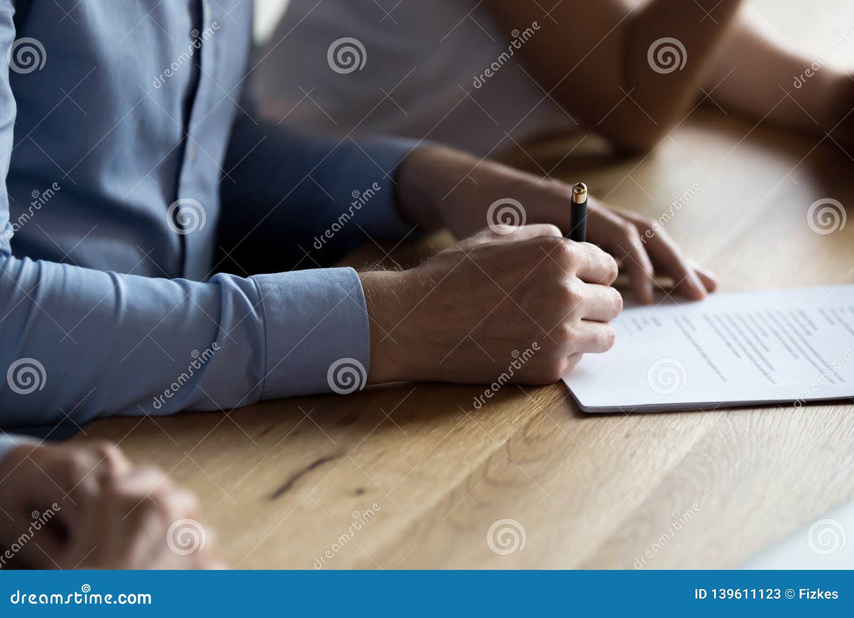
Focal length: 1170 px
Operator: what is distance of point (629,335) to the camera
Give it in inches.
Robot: 30.0 in.
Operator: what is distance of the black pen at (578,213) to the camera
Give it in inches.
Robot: 30.3 in.
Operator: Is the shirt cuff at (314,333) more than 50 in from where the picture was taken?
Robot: No.
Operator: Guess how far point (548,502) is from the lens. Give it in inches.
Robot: 24.0 in.
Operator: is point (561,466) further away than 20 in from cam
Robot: Yes.
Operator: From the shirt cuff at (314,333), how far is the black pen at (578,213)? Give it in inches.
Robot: 7.9 in.
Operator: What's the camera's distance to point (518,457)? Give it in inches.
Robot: 25.4 in.
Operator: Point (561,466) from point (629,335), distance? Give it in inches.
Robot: 6.1 in.
